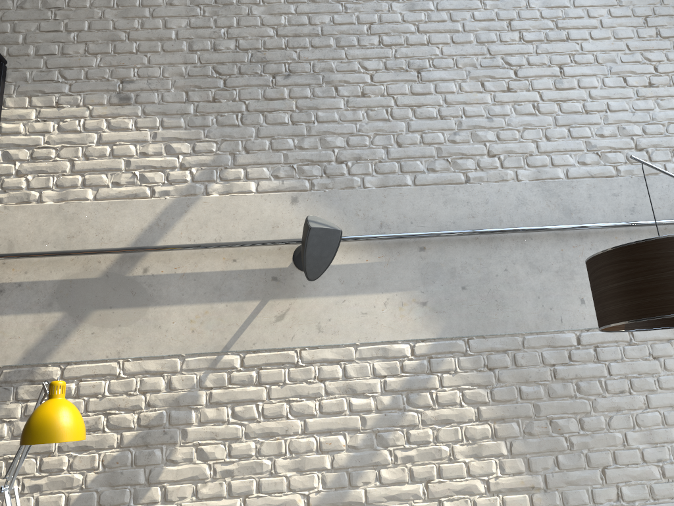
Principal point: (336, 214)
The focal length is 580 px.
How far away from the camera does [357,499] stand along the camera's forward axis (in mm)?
2561

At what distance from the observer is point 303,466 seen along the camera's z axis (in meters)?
2.59

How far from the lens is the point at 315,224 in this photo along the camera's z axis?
261 cm

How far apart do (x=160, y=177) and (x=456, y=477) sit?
2017 millimetres

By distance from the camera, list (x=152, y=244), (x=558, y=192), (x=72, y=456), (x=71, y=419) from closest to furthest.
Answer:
(x=71, y=419) < (x=72, y=456) < (x=152, y=244) < (x=558, y=192)

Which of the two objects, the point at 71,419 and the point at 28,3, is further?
the point at 28,3

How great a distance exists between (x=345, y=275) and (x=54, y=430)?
143cm

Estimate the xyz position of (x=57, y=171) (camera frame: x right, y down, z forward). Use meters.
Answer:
(-1.42, -0.22, 2.96)

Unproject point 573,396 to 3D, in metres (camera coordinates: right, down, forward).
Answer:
(1.12, 0.86, 2.75)

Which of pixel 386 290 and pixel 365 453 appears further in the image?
pixel 386 290

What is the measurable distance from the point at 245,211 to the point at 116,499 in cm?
140

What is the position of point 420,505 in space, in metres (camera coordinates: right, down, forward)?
(0.37, 1.28, 2.56)

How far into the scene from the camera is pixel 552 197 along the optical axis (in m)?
3.05

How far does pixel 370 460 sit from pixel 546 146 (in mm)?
1843

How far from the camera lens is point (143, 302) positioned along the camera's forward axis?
2.78 meters

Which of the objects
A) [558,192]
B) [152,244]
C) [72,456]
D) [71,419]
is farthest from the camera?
[558,192]

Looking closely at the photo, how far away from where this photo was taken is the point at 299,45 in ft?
10.7

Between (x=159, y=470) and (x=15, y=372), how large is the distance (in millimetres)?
800

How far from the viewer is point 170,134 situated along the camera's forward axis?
3049 millimetres

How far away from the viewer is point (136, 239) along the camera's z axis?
2.87m

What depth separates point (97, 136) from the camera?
3.03 metres

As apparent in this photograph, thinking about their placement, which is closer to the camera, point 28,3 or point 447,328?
point 447,328

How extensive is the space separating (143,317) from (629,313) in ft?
6.79
